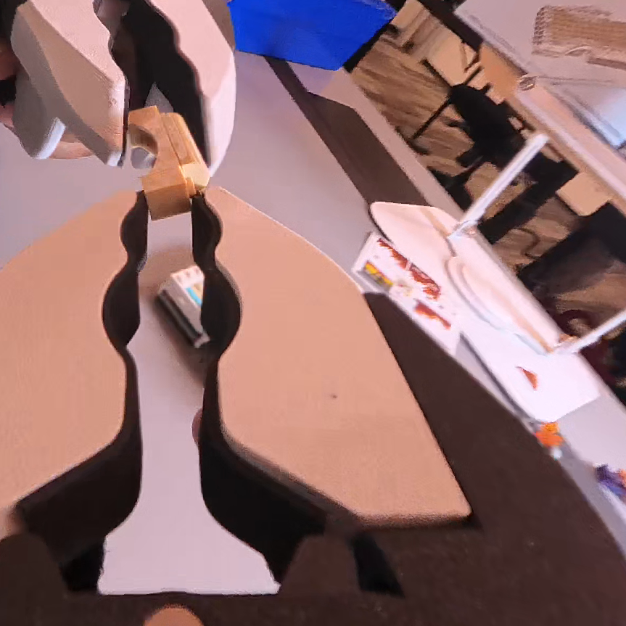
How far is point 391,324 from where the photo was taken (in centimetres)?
9.5

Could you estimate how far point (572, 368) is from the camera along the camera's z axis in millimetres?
613

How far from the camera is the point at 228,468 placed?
0.073 meters

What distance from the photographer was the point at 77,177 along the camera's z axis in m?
0.319

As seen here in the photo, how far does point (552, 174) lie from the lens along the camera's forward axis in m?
2.146

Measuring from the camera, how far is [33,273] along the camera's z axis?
3.58 inches

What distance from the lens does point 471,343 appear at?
0.514 metres
